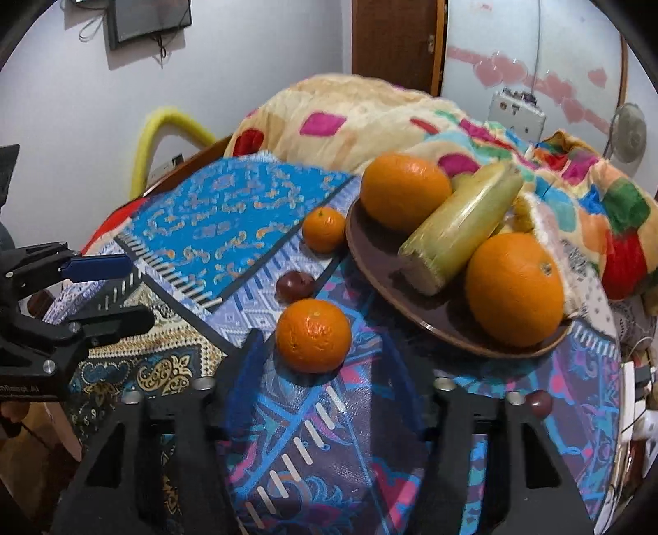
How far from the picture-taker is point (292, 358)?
10.8 centimetres

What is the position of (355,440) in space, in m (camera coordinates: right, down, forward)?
(0.015, 0.076, 0.096)

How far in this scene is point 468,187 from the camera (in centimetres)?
13.1

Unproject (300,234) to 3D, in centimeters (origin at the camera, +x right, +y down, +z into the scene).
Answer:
(-1.7, -3.0, 19.8)

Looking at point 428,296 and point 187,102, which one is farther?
point 187,102

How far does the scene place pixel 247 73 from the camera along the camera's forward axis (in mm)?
1150

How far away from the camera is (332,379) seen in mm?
119

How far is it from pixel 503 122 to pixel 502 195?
1.575 meters

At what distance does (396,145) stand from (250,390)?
46.5 centimetres

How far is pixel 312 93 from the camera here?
0.548m

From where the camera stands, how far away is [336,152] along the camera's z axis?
0.435 metres

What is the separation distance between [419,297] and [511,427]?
0.315 ft

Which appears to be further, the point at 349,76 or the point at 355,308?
the point at 349,76

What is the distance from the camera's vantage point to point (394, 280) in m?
0.147

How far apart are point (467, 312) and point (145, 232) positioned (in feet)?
0.925

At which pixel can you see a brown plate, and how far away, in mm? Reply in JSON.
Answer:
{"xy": [448, 325], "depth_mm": 121}

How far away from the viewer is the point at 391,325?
0.454 ft

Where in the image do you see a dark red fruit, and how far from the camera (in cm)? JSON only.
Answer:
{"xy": [293, 285], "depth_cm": 15.0}

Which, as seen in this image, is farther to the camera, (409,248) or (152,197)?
(152,197)
